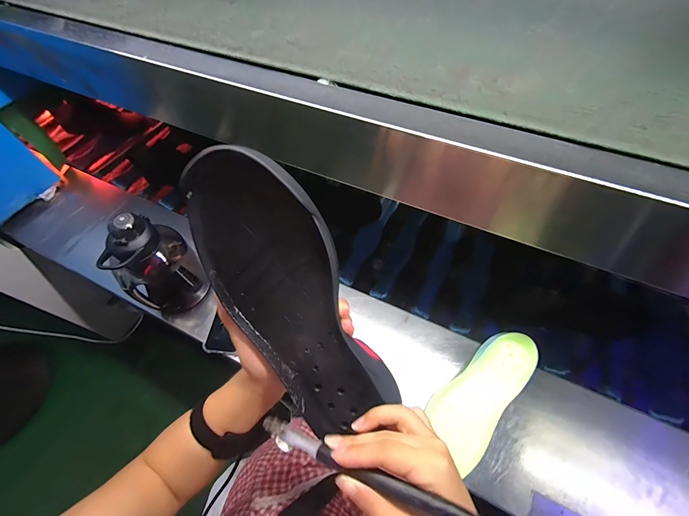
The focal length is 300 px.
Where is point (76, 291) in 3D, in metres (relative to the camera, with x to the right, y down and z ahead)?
(-0.897, 0.112, 1.013)

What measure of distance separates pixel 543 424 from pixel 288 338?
0.499 meters

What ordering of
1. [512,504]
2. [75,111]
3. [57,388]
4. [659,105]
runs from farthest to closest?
[57,388] > [75,111] > [512,504] > [659,105]

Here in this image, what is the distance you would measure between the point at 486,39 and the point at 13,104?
1.073m

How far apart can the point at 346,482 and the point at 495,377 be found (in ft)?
1.347

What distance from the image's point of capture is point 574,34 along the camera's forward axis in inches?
15.35

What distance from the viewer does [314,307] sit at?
0.900 ft

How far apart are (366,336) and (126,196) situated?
880mm

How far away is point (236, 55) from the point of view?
1.243 ft

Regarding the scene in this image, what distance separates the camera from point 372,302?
640 mm

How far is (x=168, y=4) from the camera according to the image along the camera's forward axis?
0.472m

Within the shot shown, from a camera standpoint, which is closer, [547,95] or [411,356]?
[547,95]

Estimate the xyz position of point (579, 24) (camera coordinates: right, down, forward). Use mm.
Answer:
(312, -310, 401)

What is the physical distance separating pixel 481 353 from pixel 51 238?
106.2cm

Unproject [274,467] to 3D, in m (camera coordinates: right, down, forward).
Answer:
(-0.103, 0.311, 0.448)

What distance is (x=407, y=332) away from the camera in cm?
60.5

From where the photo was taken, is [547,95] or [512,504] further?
[512,504]

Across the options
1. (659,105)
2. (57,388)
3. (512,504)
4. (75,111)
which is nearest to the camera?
(659,105)

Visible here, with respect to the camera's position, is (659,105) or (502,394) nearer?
(659,105)

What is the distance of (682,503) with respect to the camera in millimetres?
459

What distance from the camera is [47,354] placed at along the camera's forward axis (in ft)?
4.360

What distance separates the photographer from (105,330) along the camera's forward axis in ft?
3.910

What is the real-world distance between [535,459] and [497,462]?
6.3cm
